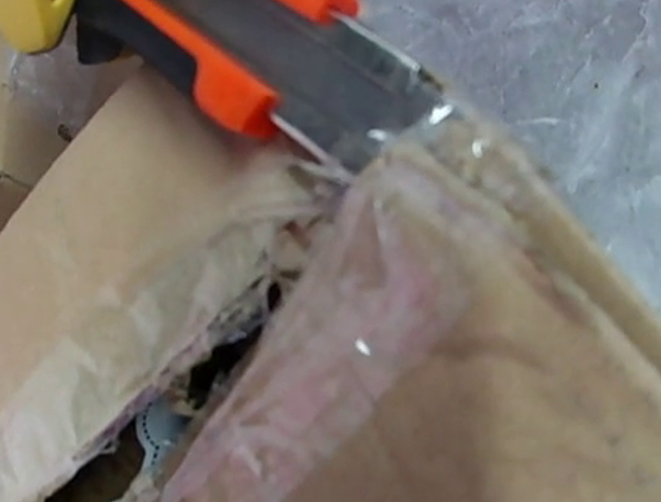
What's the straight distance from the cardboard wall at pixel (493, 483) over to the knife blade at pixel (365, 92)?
Roughly 0.055 meters

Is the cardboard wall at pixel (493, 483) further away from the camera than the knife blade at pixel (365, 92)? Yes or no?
No

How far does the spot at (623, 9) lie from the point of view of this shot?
Roughly 0.260 meters

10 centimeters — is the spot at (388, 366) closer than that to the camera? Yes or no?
Yes

